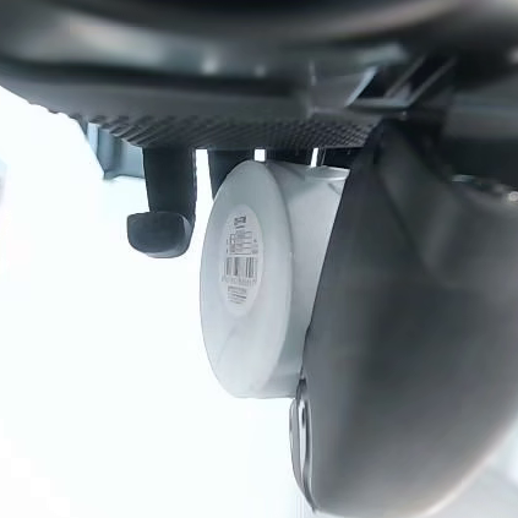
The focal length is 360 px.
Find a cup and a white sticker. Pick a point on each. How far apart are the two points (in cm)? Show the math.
Cup: pixel (251, 342), depth ≈ 8.6 cm
White sticker: pixel (244, 262), depth ≈ 9.0 cm
Offset across the image ≈ 1.9 cm
Depth offset = 9.0 − 8.6 = 0.4 cm
Total distance = √(offset across the image² + depth offset²) = √(1.9² + 0.4²) = 1.9 cm
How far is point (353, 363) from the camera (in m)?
0.06
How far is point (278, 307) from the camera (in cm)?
7.8
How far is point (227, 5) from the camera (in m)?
0.04
